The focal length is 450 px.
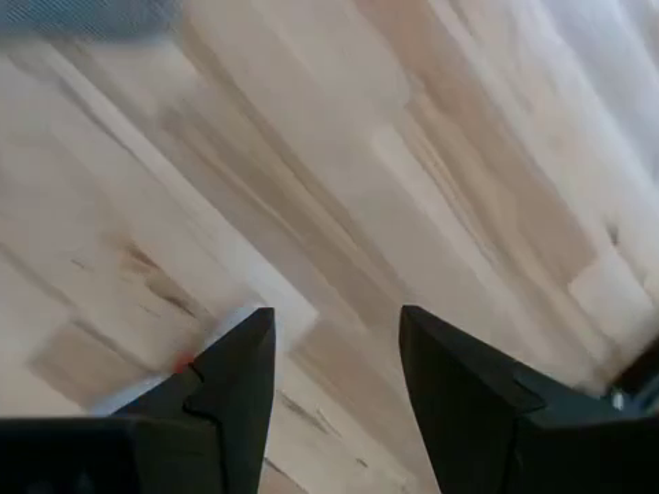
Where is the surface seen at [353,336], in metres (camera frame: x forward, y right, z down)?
(0.279, 0.014, 0.056)

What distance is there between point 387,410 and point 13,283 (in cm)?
23.4

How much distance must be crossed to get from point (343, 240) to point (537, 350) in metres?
0.163

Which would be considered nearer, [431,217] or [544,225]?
[431,217]

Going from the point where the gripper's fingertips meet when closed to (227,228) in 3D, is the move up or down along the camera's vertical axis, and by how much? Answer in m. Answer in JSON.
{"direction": "up", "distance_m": 0.029}

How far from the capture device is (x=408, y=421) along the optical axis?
0.301 metres

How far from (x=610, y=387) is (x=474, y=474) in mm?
328

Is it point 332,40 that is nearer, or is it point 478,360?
point 478,360

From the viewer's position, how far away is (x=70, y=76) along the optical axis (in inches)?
8.36

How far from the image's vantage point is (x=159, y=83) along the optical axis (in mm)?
225

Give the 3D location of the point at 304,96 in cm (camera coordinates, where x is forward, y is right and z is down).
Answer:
(24.7, -1.5, -8.3)

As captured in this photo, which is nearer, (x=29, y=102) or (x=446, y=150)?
(x=29, y=102)

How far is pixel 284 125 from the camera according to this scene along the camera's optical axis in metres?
0.246

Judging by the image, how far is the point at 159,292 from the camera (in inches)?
9.57

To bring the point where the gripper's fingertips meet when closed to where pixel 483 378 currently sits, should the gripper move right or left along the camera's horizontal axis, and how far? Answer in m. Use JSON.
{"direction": "right", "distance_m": 0.021}

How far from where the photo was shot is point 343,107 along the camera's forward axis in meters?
0.254

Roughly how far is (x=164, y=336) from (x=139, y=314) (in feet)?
0.062

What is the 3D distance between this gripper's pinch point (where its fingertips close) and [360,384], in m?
0.191

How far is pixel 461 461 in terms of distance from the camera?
76 millimetres

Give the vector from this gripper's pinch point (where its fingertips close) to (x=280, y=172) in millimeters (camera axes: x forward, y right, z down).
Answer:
(141, -31, -61)

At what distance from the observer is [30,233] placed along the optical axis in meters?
0.220

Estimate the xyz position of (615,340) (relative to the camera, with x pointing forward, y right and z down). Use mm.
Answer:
(335, 206, 68)

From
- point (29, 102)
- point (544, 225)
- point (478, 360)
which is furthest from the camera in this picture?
point (544, 225)

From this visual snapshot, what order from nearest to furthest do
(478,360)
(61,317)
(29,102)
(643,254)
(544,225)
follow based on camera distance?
(478,360) → (29,102) → (61,317) → (544,225) → (643,254)

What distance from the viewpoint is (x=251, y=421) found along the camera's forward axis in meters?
0.077

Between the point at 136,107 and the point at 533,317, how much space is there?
28.1cm

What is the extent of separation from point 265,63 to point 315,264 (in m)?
0.115
